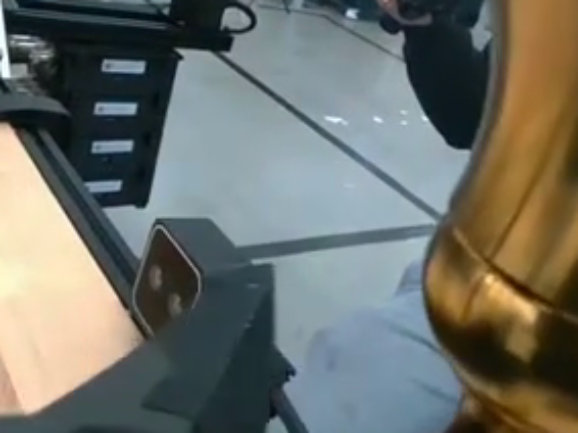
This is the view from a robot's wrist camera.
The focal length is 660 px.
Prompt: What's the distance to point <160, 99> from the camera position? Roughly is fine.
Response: Roughly 68 cm.

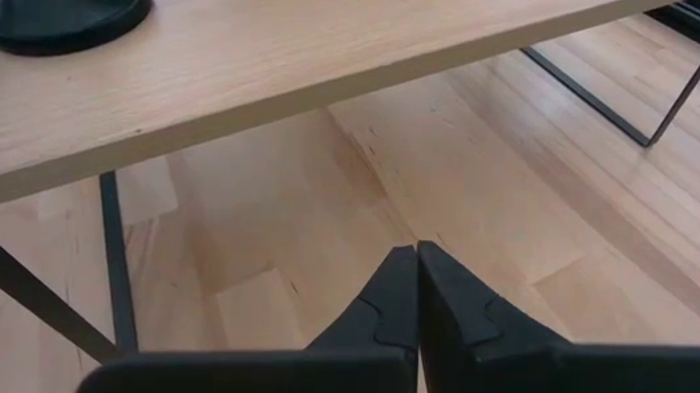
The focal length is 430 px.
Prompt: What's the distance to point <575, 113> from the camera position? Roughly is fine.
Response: Roughly 36 cm.

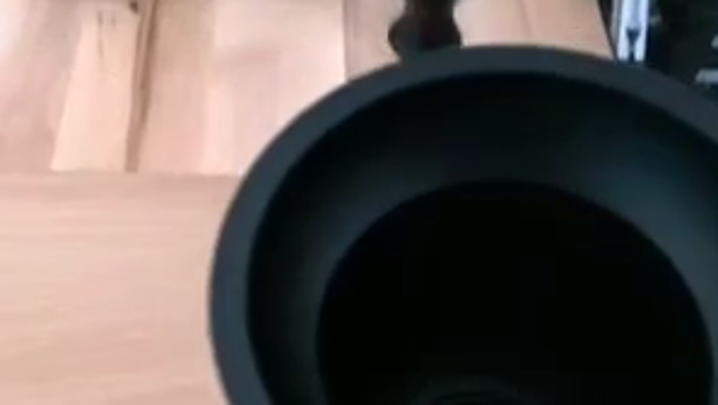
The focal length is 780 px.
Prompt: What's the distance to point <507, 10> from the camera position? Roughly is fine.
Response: Roughly 59 cm.

